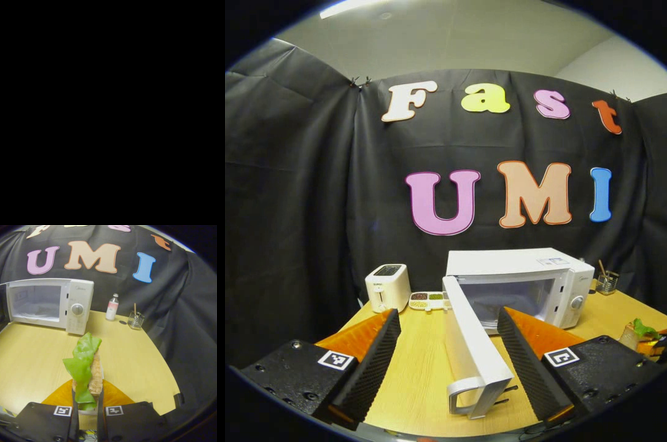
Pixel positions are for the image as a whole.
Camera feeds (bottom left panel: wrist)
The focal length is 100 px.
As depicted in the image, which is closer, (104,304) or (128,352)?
(128,352)

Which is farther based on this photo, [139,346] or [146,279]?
[146,279]

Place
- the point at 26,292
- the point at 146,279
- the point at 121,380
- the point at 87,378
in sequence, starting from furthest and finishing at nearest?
the point at 146,279, the point at 26,292, the point at 121,380, the point at 87,378

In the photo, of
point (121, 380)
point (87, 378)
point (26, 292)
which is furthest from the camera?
point (26, 292)

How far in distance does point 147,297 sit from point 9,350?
88.3 cm

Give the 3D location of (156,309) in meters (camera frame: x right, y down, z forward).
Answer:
(0.410, -0.228, 0.763)

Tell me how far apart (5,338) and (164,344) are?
1.13 meters

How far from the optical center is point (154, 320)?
838mm

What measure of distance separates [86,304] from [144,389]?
0.38 metres

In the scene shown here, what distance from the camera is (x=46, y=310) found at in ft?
1.41

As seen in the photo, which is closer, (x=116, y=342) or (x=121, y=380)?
(x=121, y=380)

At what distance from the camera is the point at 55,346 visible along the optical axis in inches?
12.52

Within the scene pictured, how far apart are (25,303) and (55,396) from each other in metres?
0.50

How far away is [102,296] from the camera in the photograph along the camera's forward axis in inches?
26.23

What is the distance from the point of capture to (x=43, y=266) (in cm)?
44.7

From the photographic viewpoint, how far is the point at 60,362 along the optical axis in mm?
265

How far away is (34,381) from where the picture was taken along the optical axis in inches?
6.95

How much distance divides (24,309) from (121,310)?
2.122 ft

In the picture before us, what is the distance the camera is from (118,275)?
57.7 cm

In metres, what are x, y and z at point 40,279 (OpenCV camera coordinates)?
(-0.235, -0.235, 0.256)

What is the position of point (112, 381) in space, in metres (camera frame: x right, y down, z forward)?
(0.017, 0.155, 0.260)

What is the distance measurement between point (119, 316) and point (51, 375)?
655 mm

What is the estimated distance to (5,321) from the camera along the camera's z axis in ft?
0.88
